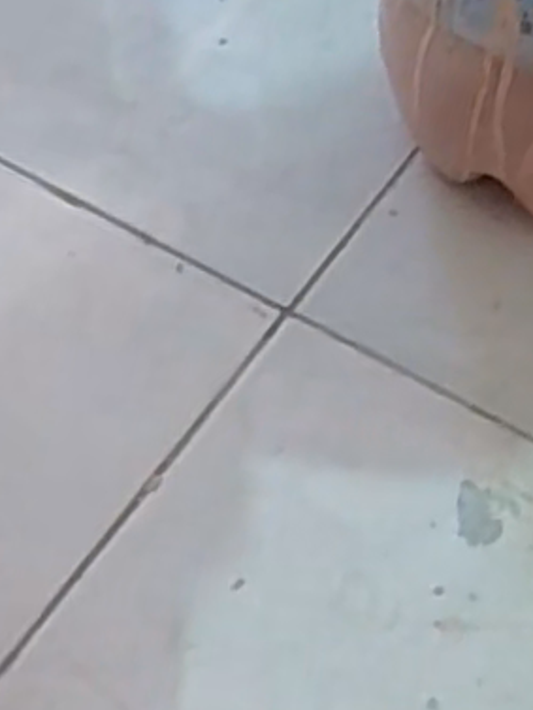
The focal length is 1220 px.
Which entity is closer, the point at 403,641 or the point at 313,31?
the point at 403,641

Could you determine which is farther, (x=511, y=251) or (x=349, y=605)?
(x=511, y=251)

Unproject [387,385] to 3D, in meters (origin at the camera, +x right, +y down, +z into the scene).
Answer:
(0.068, 0.016, 0.687)

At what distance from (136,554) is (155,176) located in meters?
0.260

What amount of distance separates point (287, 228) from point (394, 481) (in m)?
0.177

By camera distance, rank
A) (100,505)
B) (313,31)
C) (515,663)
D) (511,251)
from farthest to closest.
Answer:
1. (313,31)
2. (511,251)
3. (100,505)
4. (515,663)

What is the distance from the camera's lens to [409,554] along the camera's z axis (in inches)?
24.75

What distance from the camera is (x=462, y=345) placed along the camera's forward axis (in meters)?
0.691

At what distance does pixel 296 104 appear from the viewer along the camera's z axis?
0.801 m

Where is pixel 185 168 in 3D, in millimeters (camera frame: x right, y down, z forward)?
(-52, -121, 785)

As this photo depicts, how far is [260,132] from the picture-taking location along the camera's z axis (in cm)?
79.5

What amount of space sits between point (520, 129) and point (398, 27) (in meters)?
0.096

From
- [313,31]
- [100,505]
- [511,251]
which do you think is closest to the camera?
[100,505]

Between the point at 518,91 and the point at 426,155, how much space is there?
109 mm

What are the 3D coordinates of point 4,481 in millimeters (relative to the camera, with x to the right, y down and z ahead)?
(-138, 65, 666)

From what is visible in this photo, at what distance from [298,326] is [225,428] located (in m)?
0.078

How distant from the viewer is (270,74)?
82.4cm

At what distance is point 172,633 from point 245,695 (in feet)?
0.156

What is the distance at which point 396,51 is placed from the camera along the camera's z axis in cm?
70.0

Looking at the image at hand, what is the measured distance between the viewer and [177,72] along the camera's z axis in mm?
837

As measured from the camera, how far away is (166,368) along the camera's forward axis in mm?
703

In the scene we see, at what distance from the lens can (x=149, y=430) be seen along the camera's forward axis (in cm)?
67.9
